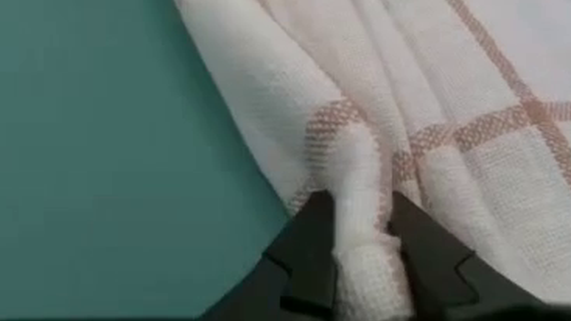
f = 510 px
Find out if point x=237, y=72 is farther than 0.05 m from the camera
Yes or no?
yes

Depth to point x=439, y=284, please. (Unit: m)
0.066 m

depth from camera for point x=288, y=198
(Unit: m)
0.116 m

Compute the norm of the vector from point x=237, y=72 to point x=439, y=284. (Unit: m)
0.075 m

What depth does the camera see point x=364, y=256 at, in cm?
8.1 cm

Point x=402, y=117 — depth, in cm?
13.2 cm

